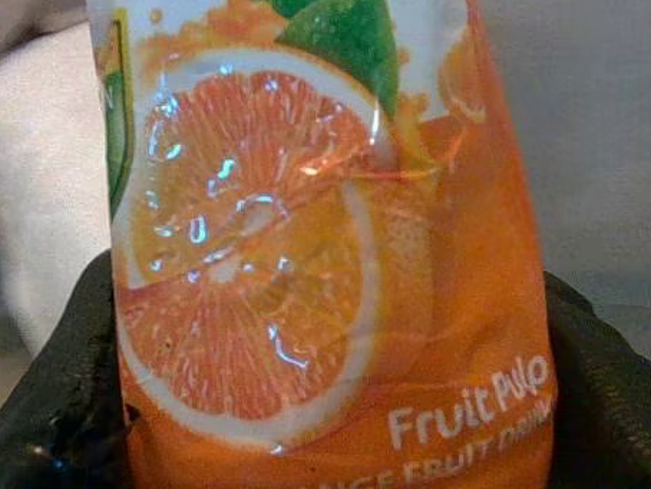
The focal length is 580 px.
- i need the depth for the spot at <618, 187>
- Approx. 0.196 m
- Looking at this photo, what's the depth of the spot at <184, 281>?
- Approx. 0.060 m
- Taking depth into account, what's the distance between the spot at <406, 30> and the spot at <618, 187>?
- Approx. 0.160 m
